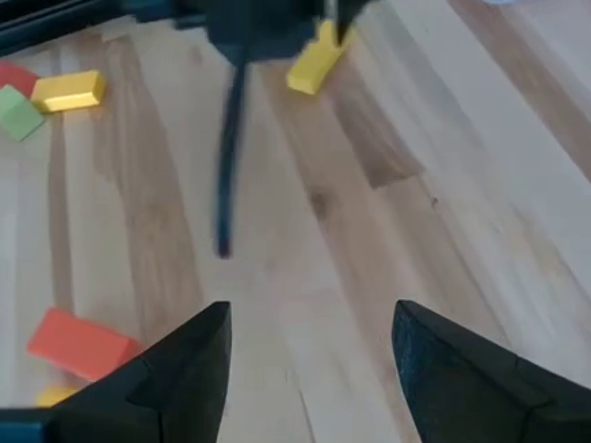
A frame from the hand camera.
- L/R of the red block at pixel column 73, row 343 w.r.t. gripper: Left.
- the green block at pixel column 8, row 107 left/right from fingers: Left: 9 inches.
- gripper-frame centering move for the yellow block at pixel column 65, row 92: Left: 8 inches / up: 2 inches.
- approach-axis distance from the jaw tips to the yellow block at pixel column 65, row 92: 12 inches.
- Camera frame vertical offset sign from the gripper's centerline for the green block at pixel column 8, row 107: Up.
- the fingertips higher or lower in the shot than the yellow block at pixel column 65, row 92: Lower.
